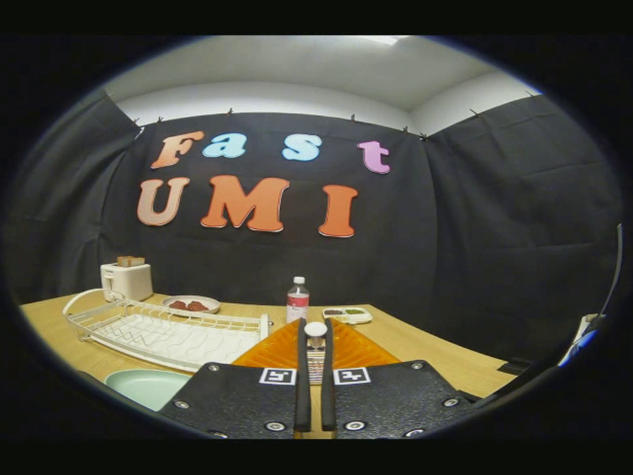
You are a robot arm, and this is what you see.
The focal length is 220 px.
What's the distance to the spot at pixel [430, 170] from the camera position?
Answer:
99.0 cm.
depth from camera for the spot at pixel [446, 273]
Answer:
Approximately 86.8 cm.
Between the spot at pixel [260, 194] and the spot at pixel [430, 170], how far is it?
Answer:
It's about 87.2 cm.
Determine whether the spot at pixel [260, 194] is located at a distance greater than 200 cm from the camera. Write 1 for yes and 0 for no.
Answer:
0
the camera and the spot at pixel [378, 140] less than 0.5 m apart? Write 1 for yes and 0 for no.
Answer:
0
